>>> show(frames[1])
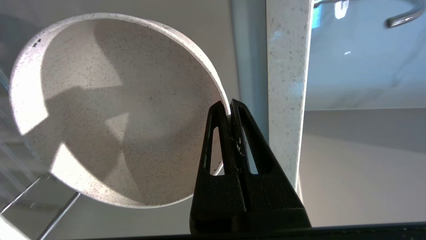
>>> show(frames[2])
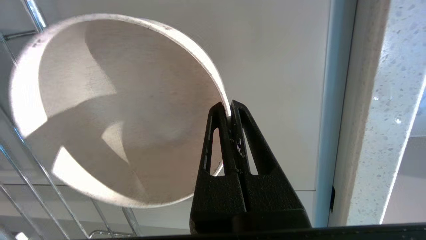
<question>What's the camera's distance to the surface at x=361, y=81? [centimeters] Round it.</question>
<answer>19</answer>
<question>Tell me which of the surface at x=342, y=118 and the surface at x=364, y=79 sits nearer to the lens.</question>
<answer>surface at x=364, y=79</answer>
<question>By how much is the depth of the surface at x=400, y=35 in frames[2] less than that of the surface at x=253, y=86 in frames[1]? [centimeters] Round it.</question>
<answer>9</answer>
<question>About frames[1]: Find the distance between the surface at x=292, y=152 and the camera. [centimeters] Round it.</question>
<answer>28</answer>
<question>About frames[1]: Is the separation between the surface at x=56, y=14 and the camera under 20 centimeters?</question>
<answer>No.</answer>
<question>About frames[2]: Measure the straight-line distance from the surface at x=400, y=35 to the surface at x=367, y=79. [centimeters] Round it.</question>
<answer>4</answer>
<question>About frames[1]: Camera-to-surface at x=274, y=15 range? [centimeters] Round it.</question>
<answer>19</answer>
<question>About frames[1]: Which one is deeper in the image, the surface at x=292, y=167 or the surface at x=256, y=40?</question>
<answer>surface at x=292, y=167</answer>
